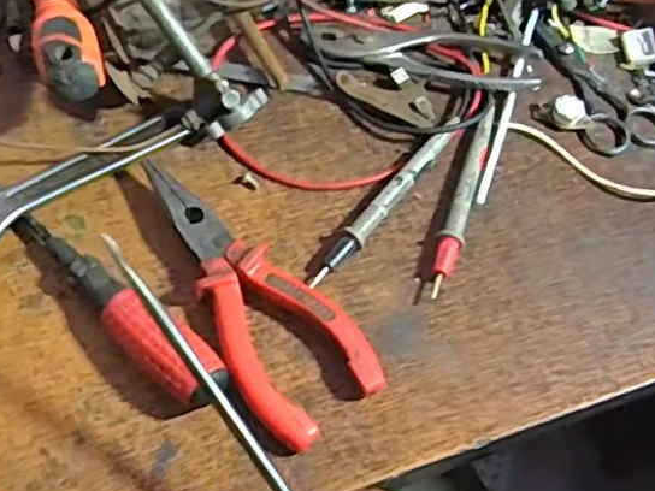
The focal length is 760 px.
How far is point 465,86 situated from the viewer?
16.19 inches

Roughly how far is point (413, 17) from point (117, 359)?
262mm

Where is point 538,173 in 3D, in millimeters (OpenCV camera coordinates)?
(111, -38, 391)

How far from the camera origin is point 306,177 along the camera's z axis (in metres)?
0.380

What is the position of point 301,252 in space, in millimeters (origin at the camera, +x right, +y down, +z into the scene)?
(-12, 3, 358)

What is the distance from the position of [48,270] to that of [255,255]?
9.1 cm

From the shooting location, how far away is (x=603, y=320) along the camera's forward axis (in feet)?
1.145

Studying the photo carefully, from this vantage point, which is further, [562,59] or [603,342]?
[562,59]

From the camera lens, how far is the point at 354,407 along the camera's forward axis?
0.319m

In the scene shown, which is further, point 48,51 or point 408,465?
point 48,51

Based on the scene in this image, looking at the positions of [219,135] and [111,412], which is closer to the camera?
[111,412]

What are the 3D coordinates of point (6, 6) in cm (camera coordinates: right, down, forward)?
(-17.3, -13.0, 41.8)

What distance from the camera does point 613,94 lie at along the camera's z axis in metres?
0.427

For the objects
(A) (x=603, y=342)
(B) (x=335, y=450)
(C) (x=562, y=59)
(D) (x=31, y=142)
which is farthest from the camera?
(C) (x=562, y=59)

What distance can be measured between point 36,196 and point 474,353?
8.21 inches

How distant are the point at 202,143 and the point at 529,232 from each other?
6.66 inches

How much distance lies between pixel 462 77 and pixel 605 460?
0.864 meters

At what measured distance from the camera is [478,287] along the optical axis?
35.2 centimetres

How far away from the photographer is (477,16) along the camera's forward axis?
1.470 ft

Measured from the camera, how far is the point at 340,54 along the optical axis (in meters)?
0.413

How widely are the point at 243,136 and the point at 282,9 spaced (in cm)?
9.6

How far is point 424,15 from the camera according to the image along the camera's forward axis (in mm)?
451

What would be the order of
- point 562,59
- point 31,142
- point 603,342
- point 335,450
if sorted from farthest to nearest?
point 562,59 > point 31,142 > point 603,342 > point 335,450
